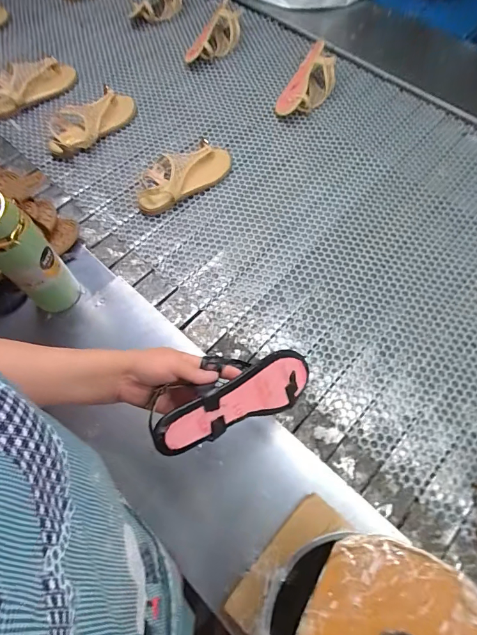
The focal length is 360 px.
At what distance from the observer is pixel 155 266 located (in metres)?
0.705

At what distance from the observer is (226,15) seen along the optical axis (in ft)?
2.934

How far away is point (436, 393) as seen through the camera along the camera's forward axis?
0.606 metres

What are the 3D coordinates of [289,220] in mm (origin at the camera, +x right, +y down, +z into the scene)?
(104, -200, 749)

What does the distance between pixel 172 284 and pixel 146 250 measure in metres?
0.092

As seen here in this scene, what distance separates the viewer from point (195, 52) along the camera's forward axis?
0.904 m

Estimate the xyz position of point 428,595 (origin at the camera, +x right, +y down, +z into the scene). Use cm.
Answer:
(21.0, 30.7, 40.3)

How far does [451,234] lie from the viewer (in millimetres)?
736

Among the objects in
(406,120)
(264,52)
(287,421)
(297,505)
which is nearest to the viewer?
(297,505)

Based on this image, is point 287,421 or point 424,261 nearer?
point 287,421

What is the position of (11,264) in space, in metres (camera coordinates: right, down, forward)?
(-0.327, -0.076, 0.525)

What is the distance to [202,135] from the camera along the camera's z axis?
84.6cm

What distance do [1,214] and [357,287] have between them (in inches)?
22.62

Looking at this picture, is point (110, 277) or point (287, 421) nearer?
point (287, 421)

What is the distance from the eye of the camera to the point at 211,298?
26.92 inches

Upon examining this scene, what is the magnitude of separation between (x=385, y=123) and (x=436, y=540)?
85.1 cm

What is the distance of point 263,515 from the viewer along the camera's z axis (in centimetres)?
53.1

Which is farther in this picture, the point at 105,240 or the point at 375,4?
the point at 375,4

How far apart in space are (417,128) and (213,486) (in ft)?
2.911

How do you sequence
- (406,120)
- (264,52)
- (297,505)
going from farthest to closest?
(264,52) → (406,120) → (297,505)

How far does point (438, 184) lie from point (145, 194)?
62.3 centimetres

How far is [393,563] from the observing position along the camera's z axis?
1.377 ft

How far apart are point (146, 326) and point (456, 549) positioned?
1.901 ft
